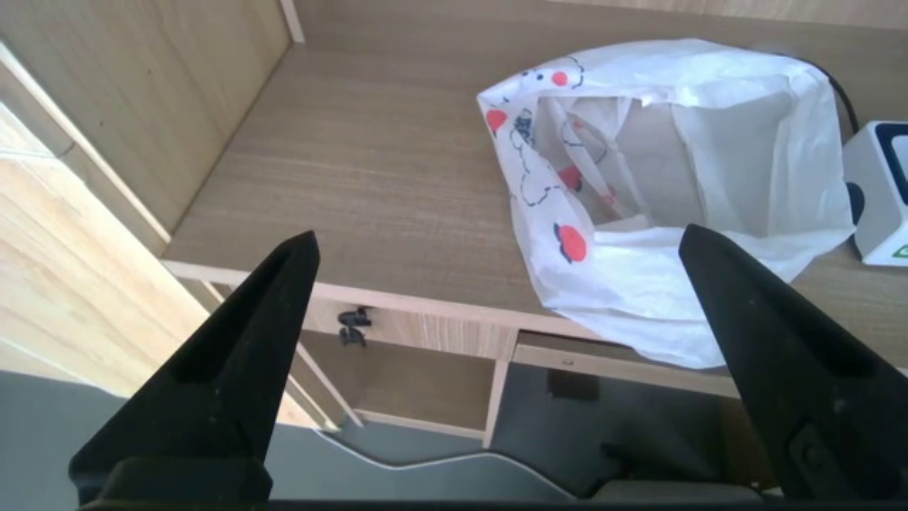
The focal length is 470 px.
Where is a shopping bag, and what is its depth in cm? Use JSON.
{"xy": [667, 185], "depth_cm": 44.9}
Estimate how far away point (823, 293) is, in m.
0.391
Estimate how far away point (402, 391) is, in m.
0.945
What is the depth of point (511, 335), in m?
0.457
